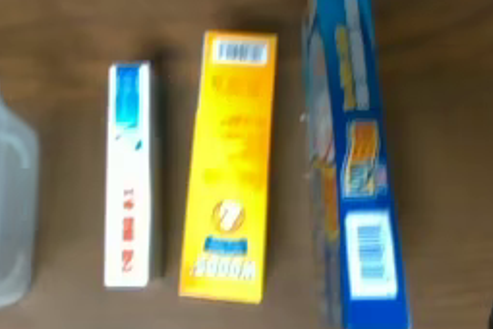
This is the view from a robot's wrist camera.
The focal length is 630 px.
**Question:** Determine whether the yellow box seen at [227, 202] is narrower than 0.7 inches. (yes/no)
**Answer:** no

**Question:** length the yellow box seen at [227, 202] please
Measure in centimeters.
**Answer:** The length of the yellow box seen at [227, 202] is about 13.8 centimeters.

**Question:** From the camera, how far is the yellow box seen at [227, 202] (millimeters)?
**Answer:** From the lens, the yellow box seen at [227, 202] is about 320 millimeters away.

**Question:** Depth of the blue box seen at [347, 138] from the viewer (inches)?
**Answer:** The z-distance from the camera to the blue box seen at [347, 138] is 10.9 inches.

